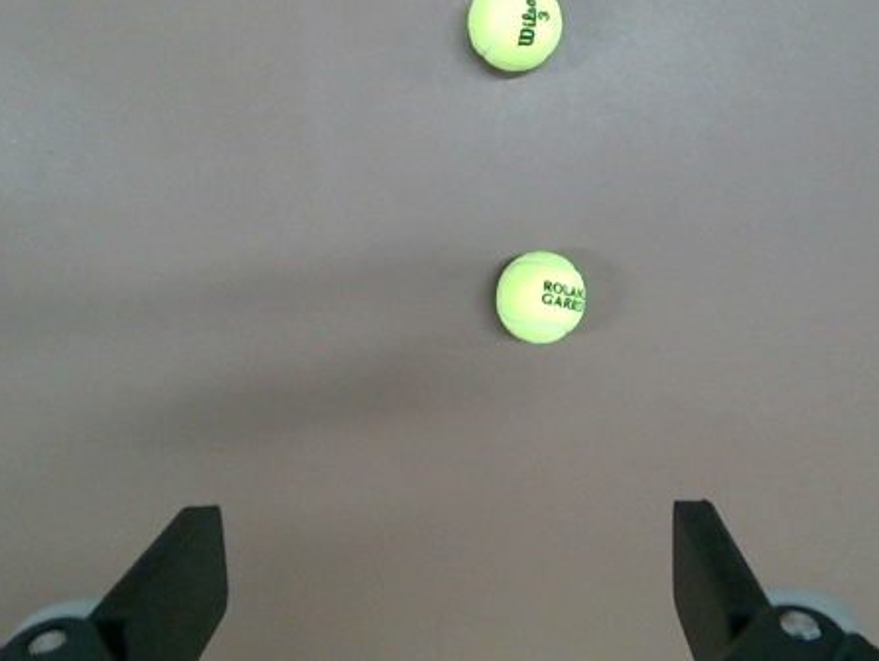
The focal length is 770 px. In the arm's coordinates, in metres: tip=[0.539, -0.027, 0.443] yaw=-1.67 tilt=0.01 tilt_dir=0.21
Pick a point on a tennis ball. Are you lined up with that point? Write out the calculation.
Tennis ball: at (515, 12)
Spot straight below the gripper: (482, 253)
Gap right in the picture ~ 0.027 m
Gap up in the picture ~ 0.175 m
Picture right, in the arm's axes = (cos(yaw), sin(yaw)) = (cos(-1.67), sin(-1.67)) = (-0.099, -0.995)
Picture up, in the arm's axes = (-sin(yaw), cos(yaw)) = (0.995, -0.099)
Move = gap right * picture right + gap up * picture up = 0.027 * (-0.099, -0.995) + 0.175 * (0.995, -0.099) = (0.171, -0.044) m
Target = tip + move = (0.539, -0.027) + (0.171, -0.044) = (0.710, -0.071) m
Distance to move = sqrt(0.171**2 + (-0.044)**2) = 0.177 m
Lined up (within 0.02 m)? 0.177 >= 0.02, so no
